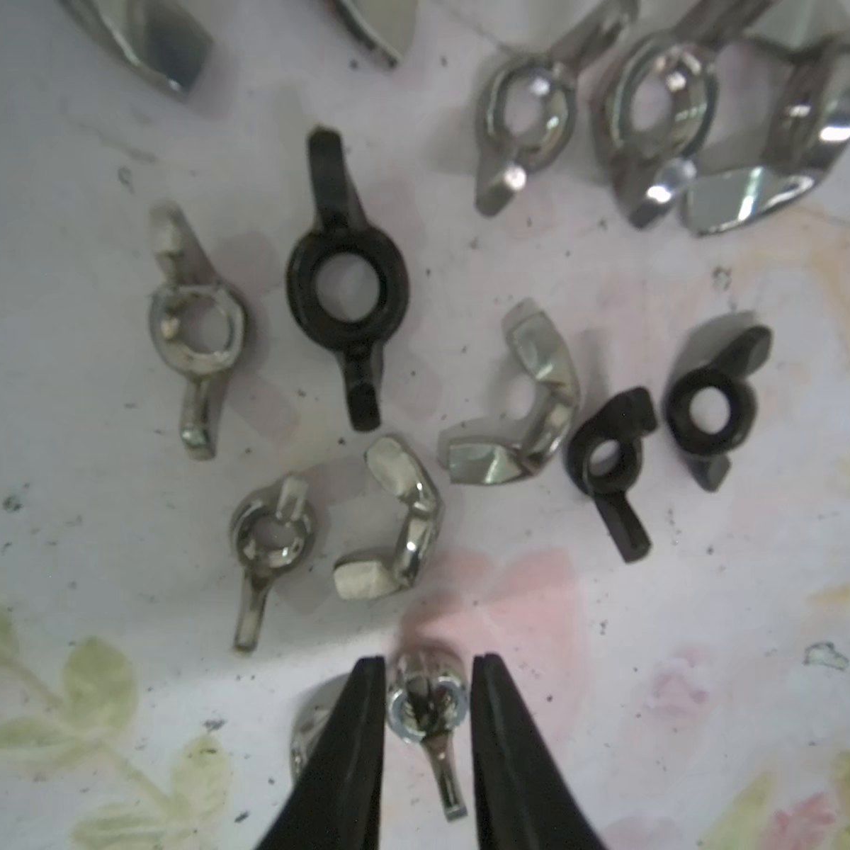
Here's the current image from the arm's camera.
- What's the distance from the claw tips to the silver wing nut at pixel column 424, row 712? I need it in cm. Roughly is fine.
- about 2 cm
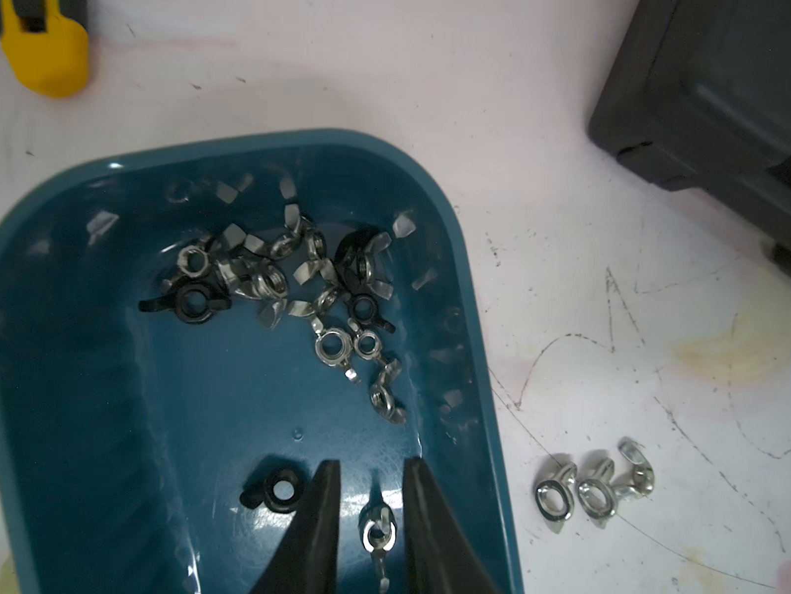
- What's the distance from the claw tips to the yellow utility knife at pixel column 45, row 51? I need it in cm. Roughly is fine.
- about 21 cm
